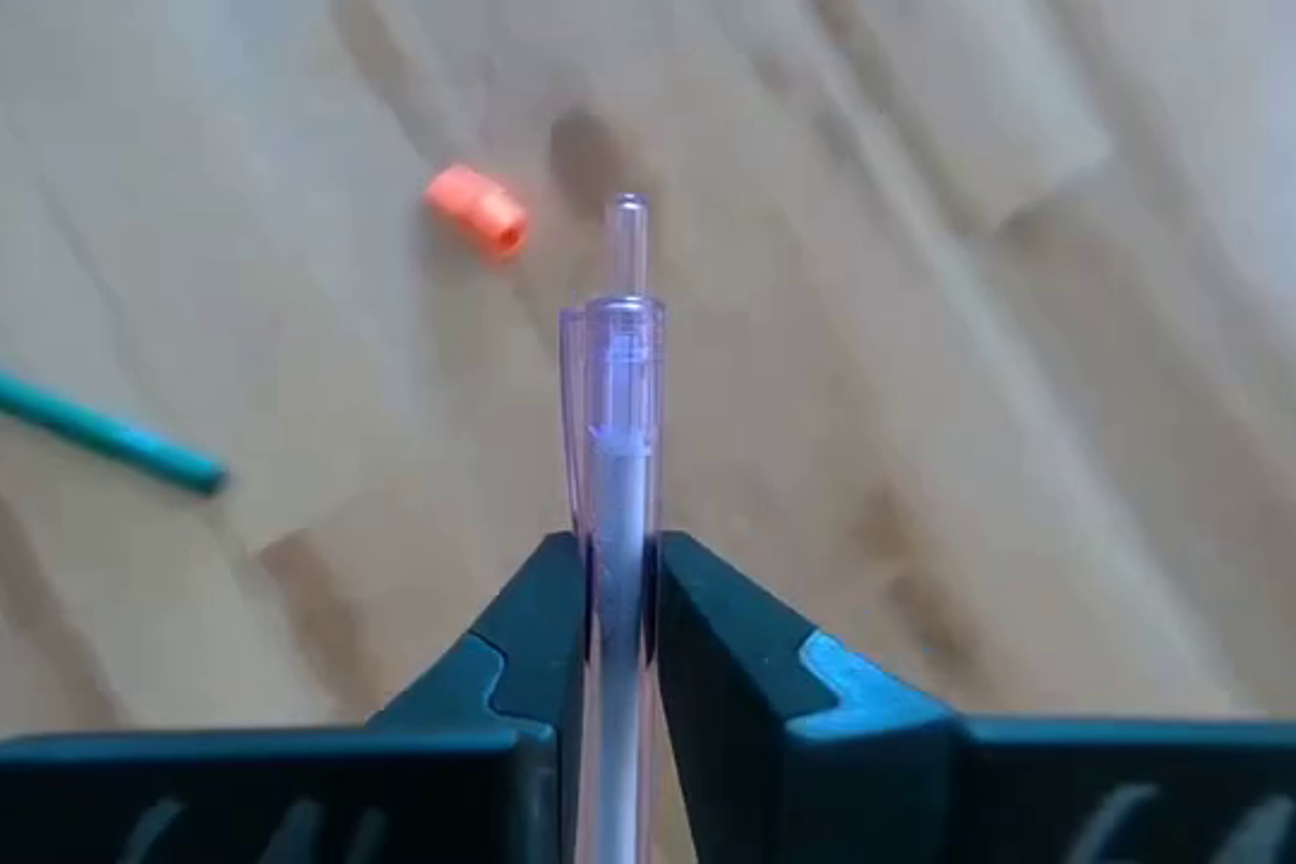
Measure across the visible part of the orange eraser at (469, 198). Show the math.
True size ~ 2.5 cm
Opposite edges: (440, 173), (521, 244)
Size in the image = sqrt((521 - 440)**2 + (244 - 173)**2) = 108 px
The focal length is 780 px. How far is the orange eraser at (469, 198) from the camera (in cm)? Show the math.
Depth = focal length * true size / size in the image = 780 * 2.5 / 108 = 18.1 cm
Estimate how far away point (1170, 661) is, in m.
0.18
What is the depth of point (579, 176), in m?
0.18
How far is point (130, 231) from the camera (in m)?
0.18
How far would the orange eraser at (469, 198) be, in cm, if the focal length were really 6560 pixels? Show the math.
Depth = focal length * true size / size in the image = 6560 * 2.5 / 108 = 151.9 cm
